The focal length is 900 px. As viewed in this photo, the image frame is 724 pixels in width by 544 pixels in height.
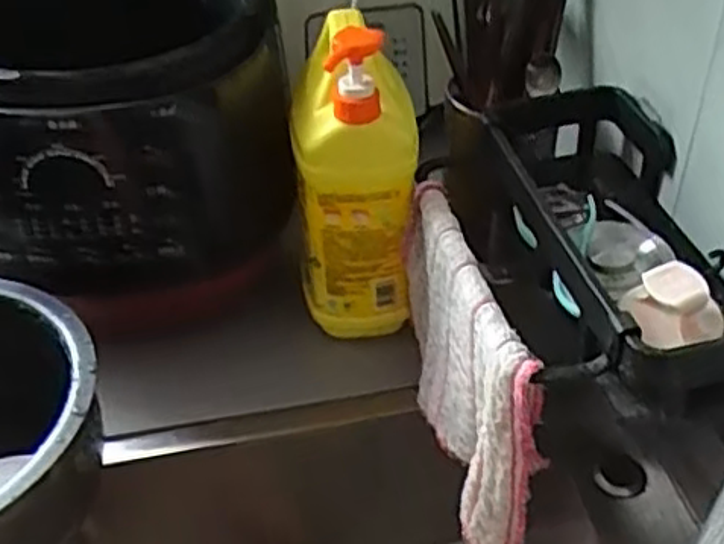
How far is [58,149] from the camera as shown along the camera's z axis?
621 mm

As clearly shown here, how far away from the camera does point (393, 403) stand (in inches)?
27.58

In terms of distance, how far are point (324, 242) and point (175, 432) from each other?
0.182 m

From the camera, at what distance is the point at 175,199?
0.657 m

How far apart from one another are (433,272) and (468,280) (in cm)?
5.5

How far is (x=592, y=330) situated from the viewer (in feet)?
1.757

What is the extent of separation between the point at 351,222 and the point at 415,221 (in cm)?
4.8

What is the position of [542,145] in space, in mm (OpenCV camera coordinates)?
(158, -111, 781)

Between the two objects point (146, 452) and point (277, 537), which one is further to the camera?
point (277, 537)

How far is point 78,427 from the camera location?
20.68 inches

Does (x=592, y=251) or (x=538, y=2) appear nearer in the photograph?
(x=592, y=251)

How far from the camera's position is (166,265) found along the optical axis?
67.7cm

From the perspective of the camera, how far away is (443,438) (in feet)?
2.097

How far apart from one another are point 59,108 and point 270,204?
0.172 metres

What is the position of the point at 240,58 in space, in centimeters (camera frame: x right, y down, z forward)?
(-9.1, -16.0, 68.1)

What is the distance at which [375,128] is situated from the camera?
0.626 m

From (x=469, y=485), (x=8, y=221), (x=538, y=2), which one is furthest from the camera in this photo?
(x=538, y=2)

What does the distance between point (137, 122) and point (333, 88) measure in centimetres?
13.5

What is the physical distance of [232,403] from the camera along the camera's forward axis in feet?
2.432

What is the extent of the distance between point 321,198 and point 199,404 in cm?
20.6

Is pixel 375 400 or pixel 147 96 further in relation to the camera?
pixel 375 400

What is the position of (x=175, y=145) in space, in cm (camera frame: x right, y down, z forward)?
(-13.1, -8.9, 63.9)

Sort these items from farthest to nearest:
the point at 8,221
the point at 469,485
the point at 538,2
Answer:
1. the point at 538,2
2. the point at 8,221
3. the point at 469,485
